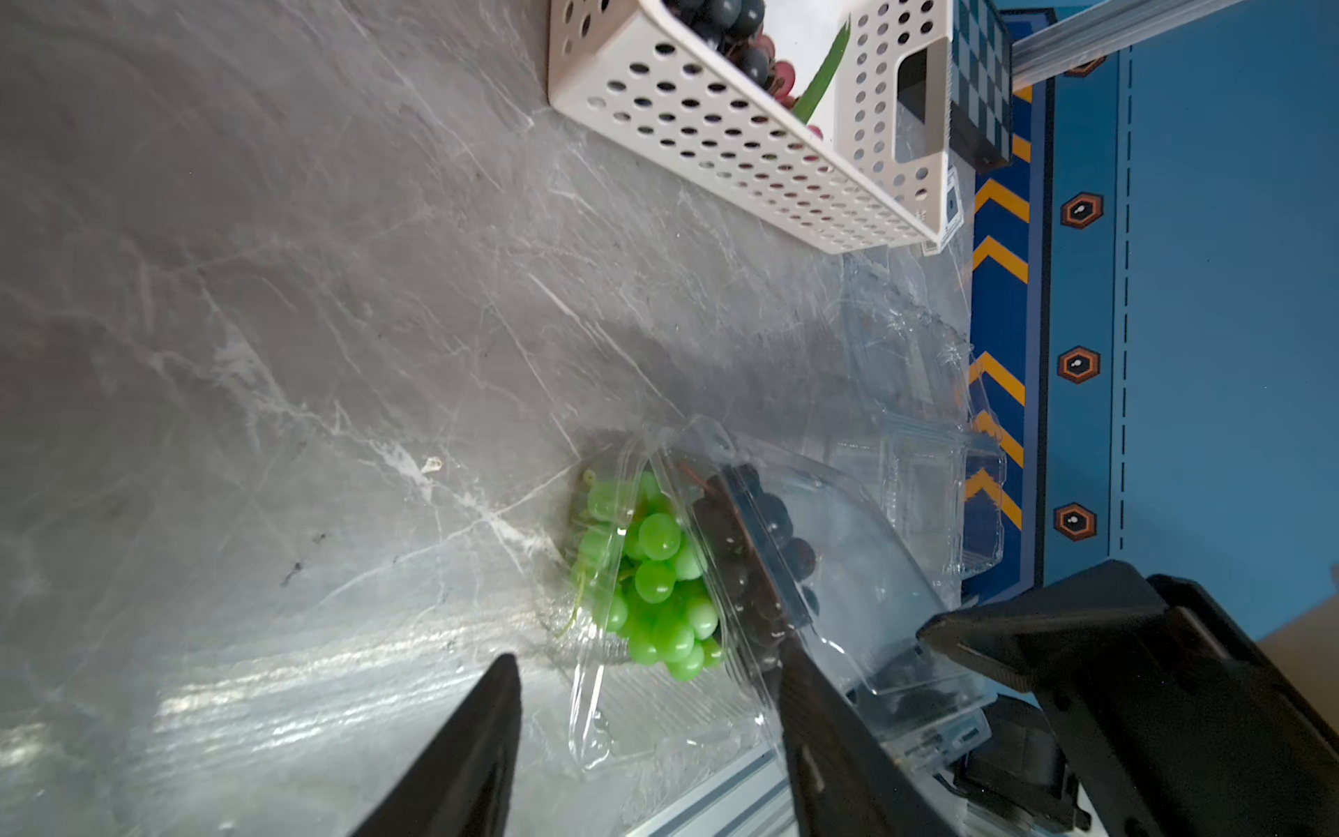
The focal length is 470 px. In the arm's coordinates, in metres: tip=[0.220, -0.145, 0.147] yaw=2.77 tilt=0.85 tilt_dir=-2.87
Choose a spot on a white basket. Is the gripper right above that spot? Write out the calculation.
White basket: pixel (639, 79)
Spot straight below the gripper: (440, 544)
Gap right in the picture ≈ 0.062 m
Gap up in the picture ≈ 0.180 m
Picture right, in the arm's axes = (cos(yaw), sin(yaw)) = (cos(2.77), sin(2.77)) = (-0.932, 0.363)
Picture up, in the arm's axes = (-sin(yaw), cos(yaw)) = (-0.363, -0.932)
Move = gap right * picture right + gap up * picture up = 0.062 * (-0.932, 0.363) + 0.180 * (-0.363, -0.932) = (-0.123, -0.145) m
Goal = tip + move = (0.220, -0.145) + (-0.123, -0.145) = (0.097, -0.290) m
Length of the move = sqrt((-0.123)^2 + (-0.145)^2) = 0.190 m
Lined up (within 0.02 m)? 0.190 >= 0.02, so no
